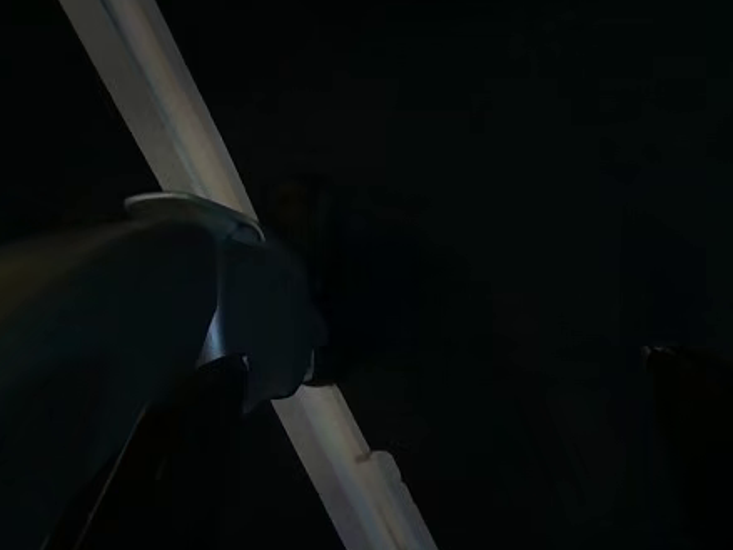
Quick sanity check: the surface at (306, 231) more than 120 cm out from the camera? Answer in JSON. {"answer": false}
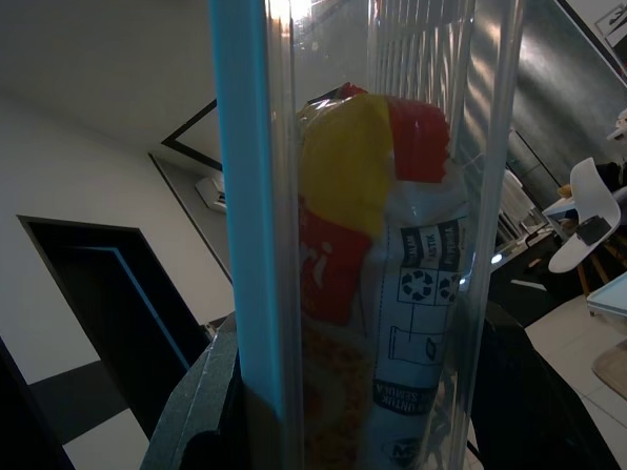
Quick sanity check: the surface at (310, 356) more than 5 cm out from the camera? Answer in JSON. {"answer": true}
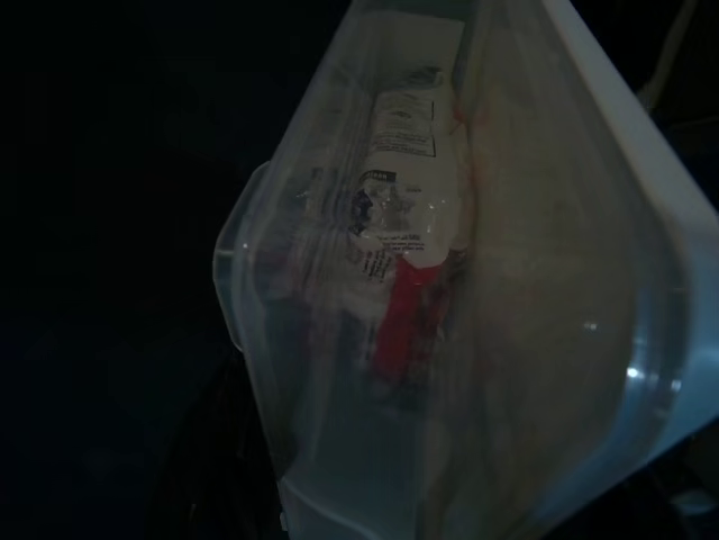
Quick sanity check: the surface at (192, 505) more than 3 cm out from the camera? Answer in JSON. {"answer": true}
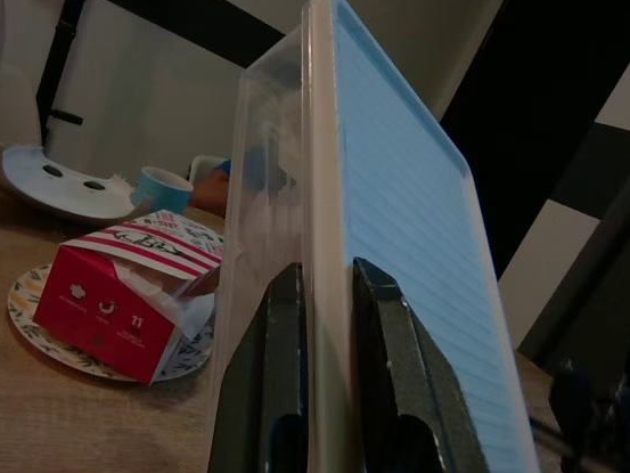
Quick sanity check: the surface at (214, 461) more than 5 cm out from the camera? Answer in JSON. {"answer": true}
